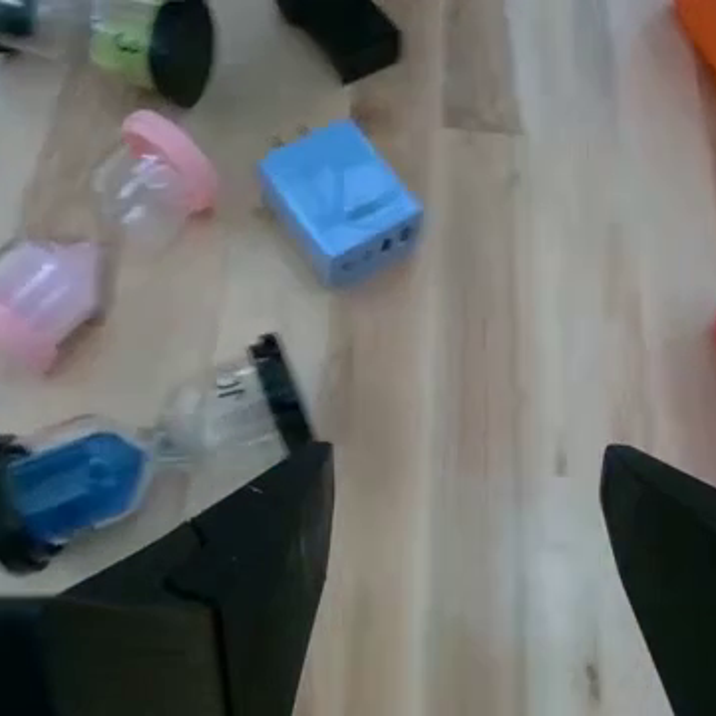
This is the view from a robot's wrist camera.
For the blue block at [339, 199], is its width over 97 mm?
no
Find the depth of the pink hourglass at [70, 251]. I need it in millimeters. Reply in plain English.
About 233 mm from the camera.
Depth check: which is nearer the camera, the blue block at [339, 199] or the blue hourglass at [70, 478]? Reply in plain English.
The closer one is the blue hourglass.
